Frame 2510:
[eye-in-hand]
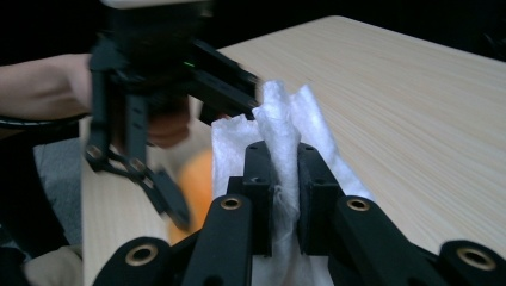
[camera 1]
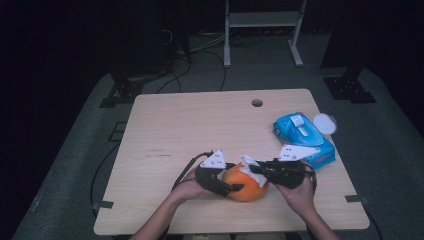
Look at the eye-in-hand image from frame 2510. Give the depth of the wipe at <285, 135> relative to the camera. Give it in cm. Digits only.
9.6

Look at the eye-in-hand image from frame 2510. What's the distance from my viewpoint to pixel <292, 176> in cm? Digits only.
9.0

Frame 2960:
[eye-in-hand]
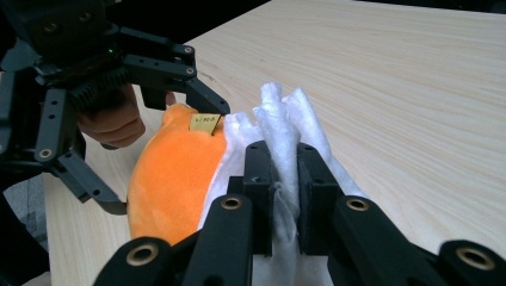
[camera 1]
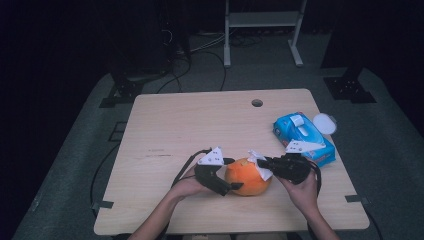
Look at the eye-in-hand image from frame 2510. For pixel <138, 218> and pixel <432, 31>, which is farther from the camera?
pixel <432, 31>

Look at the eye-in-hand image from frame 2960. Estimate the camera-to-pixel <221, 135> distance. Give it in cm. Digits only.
13.2

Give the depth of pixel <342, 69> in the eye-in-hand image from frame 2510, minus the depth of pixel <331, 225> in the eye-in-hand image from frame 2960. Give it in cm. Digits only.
35.3

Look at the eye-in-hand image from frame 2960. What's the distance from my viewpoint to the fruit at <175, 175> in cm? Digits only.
11.6

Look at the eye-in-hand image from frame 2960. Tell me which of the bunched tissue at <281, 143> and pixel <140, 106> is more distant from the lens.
pixel <140, 106>

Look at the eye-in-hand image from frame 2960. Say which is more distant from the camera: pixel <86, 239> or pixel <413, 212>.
pixel <86, 239>

